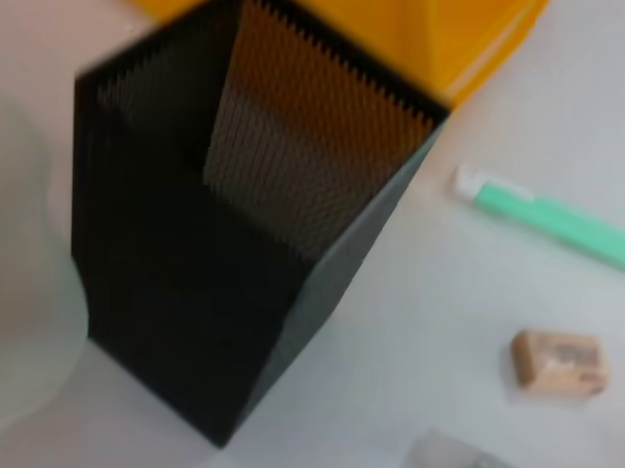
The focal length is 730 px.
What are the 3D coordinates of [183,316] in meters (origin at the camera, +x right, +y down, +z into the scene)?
(-0.037, 0.024, 0.206)

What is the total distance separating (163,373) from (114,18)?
7.63 inches

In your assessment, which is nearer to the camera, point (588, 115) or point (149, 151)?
point (149, 151)

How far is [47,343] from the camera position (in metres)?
0.200

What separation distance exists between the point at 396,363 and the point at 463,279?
2.15 inches

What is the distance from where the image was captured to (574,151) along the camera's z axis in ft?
1.251

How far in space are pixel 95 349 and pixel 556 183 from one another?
234 millimetres

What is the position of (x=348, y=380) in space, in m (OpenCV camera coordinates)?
(0.013, 0.055, 0.271)

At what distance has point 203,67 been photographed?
8.61 inches

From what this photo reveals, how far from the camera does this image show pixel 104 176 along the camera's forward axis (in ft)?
0.610

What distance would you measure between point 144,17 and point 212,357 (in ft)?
0.687

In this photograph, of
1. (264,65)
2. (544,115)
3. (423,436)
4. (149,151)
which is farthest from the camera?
(544,115)

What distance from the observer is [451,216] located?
1.092 ft

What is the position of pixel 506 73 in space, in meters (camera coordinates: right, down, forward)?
(0.104, -0.087, 0.403)

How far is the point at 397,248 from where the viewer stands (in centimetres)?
31.4

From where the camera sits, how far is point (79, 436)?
0.234 m

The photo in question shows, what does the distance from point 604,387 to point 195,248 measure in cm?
18.5

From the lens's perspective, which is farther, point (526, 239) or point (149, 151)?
point (526, 239)

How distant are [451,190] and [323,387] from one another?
12.3 centimetres

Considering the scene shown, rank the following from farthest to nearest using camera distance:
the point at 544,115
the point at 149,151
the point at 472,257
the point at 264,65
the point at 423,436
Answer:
the point at 544,115 > the point at 472,257 > the point at 423,436 > the point at 264,65 > the point at 149,151

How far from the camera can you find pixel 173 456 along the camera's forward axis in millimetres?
238

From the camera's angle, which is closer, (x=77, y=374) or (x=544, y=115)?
(x=77, y=374)

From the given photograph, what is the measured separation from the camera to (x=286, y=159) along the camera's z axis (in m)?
0.244
